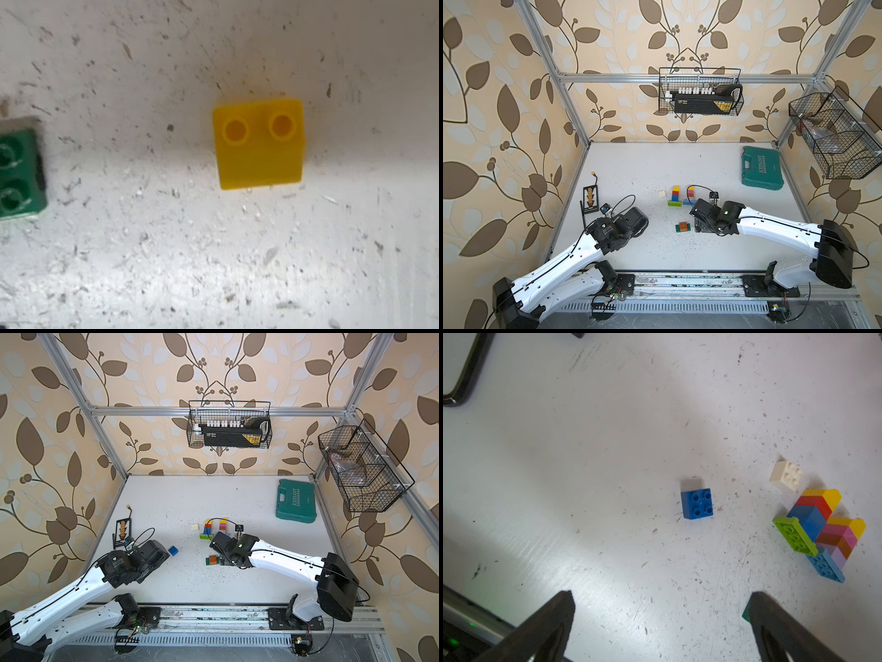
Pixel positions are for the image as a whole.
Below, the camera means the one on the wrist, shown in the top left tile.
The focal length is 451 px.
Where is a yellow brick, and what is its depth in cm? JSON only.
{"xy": [258, 144], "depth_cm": 15.7}
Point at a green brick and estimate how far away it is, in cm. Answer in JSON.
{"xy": [16, 177], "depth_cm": 17.6}
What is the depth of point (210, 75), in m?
0.186
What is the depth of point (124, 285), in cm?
18.9
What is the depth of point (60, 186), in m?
0.187
